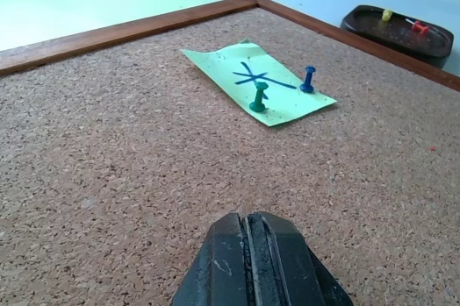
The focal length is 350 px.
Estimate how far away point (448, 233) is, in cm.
13.2
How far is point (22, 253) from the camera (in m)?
0.10
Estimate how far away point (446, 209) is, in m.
0.14
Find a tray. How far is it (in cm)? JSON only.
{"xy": [375, 33], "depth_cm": 27.9}
